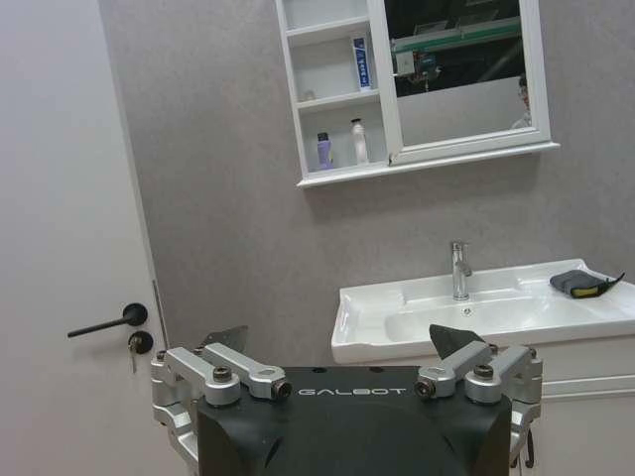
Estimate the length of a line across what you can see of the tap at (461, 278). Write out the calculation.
True size ≈ 19.4 cm
Edge pixels: (460, 241), (463, 300)
Size in the image = sqrt((463 - 460)^2 + (300 - 241)^2) = 59 px
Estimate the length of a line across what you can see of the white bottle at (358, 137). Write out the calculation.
True size ≈ 14.0 cm
Edge pixels: (356, 119), (362, 163)
Size in the image = sqrt((362 - 356)^2 + (163 - 119)^2) = 44 px
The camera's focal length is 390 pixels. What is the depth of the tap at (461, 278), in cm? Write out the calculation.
Depth = focal length * true size / size in the image = 390 * 19.4 / 59 = 128.2 cm
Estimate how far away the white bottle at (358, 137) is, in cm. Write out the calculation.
Depth = focal length * true size / size in the image = 390 * 14.0 / 44 = 124.1 cm
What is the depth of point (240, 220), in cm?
138.4
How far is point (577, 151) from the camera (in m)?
1.239
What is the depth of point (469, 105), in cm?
118.4
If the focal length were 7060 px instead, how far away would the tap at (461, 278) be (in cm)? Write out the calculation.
Depth = focal length * true size / size in the image = 7060 * 19.4 / 59 = 2321.4 cm
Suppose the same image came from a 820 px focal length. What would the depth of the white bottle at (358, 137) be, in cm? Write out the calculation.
Depth = focal length * true size / size in the image = 820 * 14.0 / 44 = 260.9 cm
